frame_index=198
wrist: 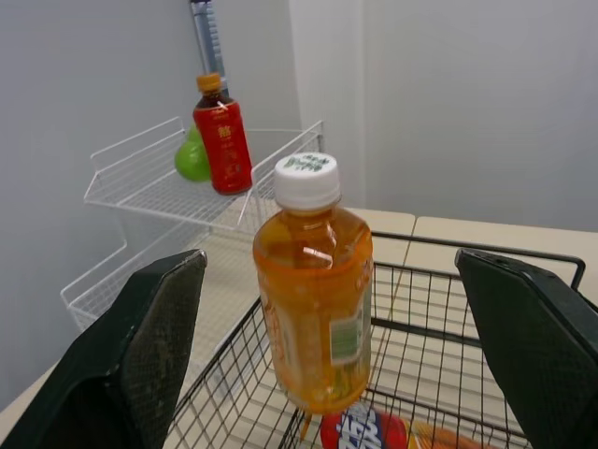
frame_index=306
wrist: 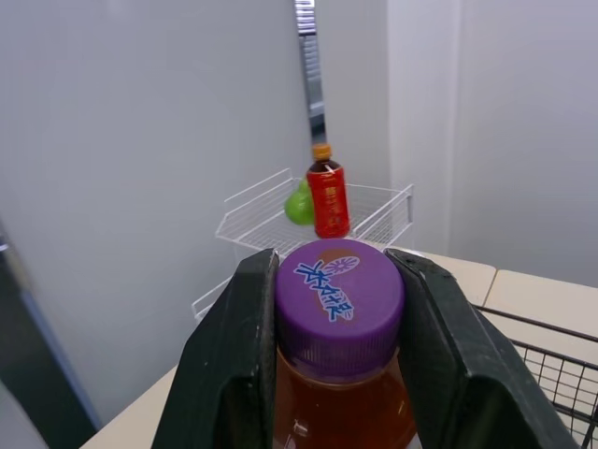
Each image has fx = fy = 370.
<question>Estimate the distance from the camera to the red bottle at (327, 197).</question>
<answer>Along the camera's viewing axis, the red bottle at (327, 197) is 56.6 centimetres out.</answer>
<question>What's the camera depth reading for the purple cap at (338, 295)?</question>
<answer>The scene depth at the purple cap at (338, 295) is 8.0 centimetres.</answer>
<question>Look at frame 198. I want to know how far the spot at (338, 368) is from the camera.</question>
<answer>The depth of the spot at (338, 368) is 19.8 centimetres.</answer>
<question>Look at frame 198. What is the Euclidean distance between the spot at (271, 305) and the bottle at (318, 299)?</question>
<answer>A straight line from the spot at (271, 305) to the bottle at (318, 299) would be 2.6 centimetres long.</answer>
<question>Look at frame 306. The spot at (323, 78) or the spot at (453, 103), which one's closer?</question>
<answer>Between the spot at (453, 103) and the spot at (323, 78), the one that comes first in depth is the spot at (323, 78).</answer>
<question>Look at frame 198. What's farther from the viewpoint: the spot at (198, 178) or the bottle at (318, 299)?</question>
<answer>As for the spot at (198, 178) and the bottle at (318, 299), the farther away is the spot at (198, 178).</answer>
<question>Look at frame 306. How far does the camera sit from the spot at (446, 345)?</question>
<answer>From where the picture was taken, the spot at (446, 345) is about 6.4 centimetres away.</answer>
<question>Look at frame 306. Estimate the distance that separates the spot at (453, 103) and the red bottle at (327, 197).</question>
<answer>The segment joining the spot at (453, 103) and the red bottle at (327, 197) has a length of 76.2 centimetres.</answer>
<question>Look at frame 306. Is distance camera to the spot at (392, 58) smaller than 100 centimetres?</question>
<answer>yes</answer>
